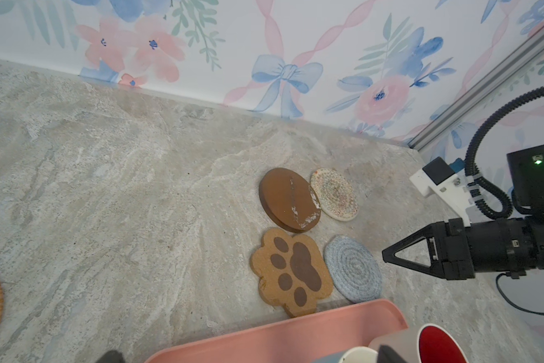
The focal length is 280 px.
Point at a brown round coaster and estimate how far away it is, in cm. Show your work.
Position in the image: (288, 197)
Opposite edges: (270, 170), (307, 230)
Apparent span = √((307 - 270)² + (230 - 170)²) = 70 px
True span ≈ 10.5 cm
Distance from the camera = focal length · true span / apparent span = 280 · 10.5 / 70 = 42.0 cm
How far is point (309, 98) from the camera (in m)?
0.563
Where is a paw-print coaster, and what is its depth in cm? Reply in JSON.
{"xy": [288, 265], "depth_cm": 36.8}
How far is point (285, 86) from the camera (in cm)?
52.7
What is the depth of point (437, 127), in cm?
74.5
